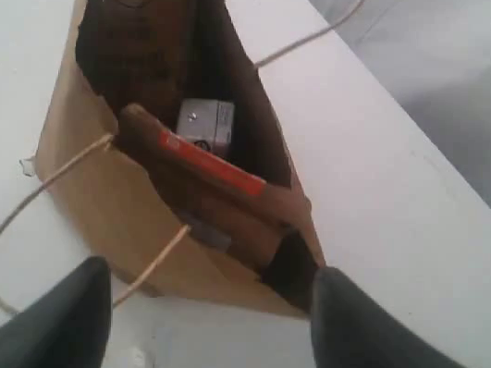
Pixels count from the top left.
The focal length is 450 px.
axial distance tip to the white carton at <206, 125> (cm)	24
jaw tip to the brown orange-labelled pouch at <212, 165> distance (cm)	14
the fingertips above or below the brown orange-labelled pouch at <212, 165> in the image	below
